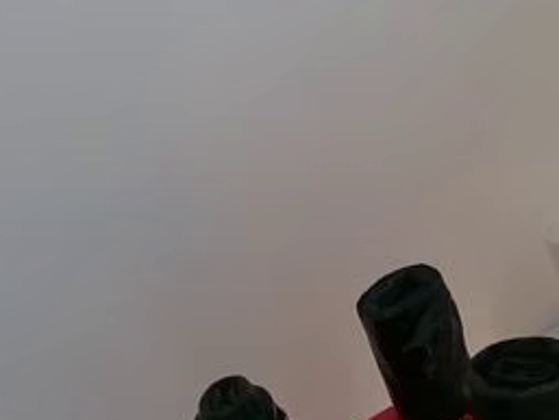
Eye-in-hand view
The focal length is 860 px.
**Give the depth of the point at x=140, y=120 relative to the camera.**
0.497 meters

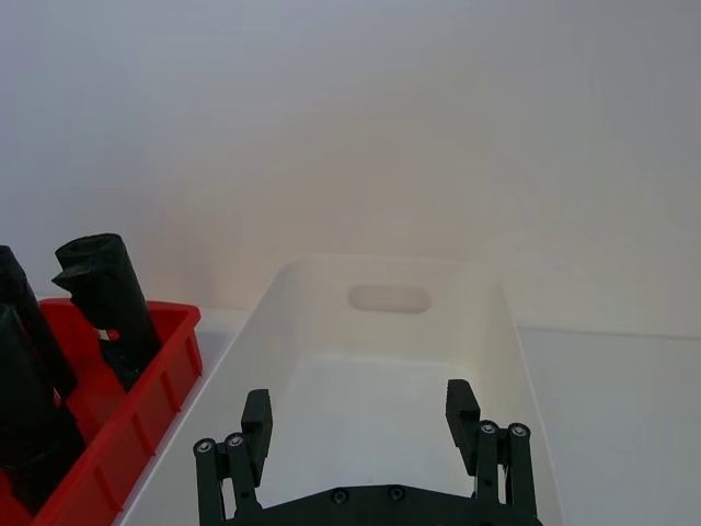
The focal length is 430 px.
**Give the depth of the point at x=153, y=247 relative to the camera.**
0.507 meters

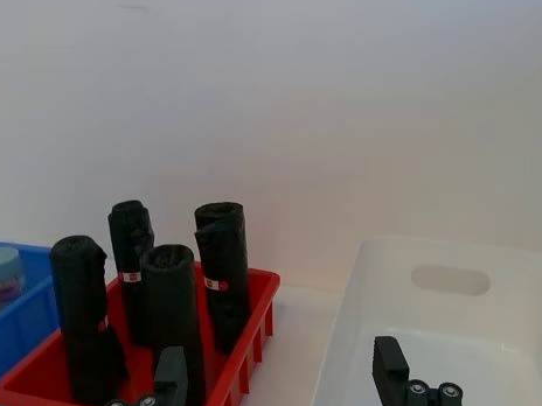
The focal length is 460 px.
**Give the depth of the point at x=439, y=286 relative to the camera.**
0.492 meters

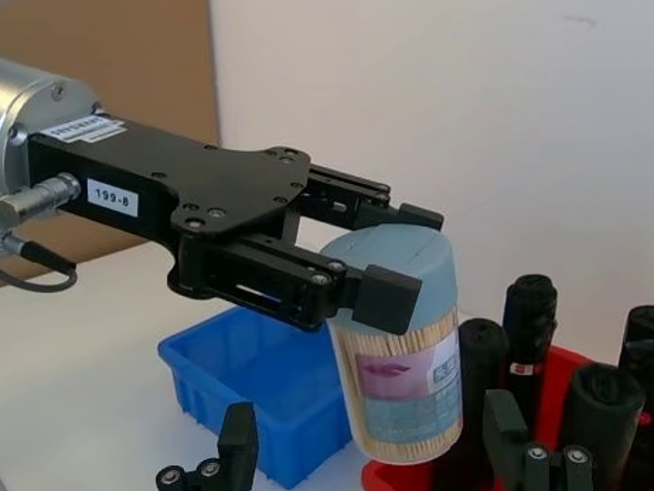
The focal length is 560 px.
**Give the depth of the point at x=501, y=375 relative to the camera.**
0.360 meters

